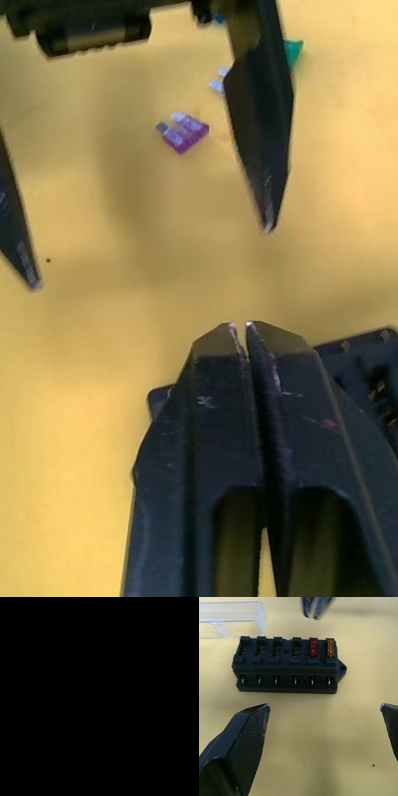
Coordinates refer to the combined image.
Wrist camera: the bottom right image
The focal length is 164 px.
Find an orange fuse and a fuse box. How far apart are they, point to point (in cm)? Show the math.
Orange fuse: pixel (330, 647), depth: about 13.8 cm
Fuse box: pixel (287, 665), depth: about 13.5 cm
Difference across the image: about 3.9 cm
Depth difference = 13.8 - 13.5 = 0.3 cm
Straight-line distance = sqrt(difference across the image^2 + depth difference^2) = sqrt(3.9^2 + 0.3^2) = 3.9 cm
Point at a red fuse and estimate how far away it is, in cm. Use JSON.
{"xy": [313, 647], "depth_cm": 13.9}
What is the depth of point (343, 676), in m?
0.162
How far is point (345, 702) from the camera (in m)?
0.150
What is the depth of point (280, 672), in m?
0.138
